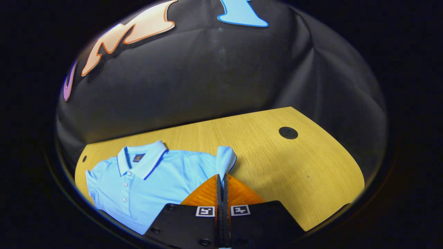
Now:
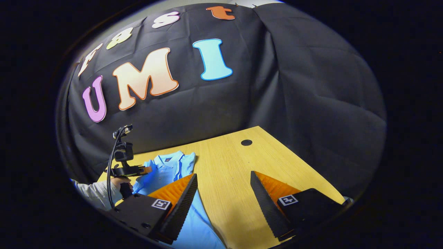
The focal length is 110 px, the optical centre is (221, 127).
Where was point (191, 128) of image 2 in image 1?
[186, 97]
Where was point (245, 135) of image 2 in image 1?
[281, 120]
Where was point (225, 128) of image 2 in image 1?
[245, 103]
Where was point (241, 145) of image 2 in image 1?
[280, 136]
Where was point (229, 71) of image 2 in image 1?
[264, 23]
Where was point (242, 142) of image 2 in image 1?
[281, 132]
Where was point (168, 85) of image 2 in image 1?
[156, 27]
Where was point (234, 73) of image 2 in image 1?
[271, 26]
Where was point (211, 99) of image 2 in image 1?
[230, 49]
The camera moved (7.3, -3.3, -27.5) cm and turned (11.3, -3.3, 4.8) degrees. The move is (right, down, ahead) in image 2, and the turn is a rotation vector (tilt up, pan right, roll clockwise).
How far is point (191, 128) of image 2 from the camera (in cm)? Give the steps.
In image 1: (186, 97)
Lens distortion: too large to triangulate
Estimated depth ≈ 57.6 cm
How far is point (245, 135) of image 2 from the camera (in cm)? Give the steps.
In image 1: (281, 120)
Lens distortion: too large to triangulate
Estimated depth ≈ 57.4 cm
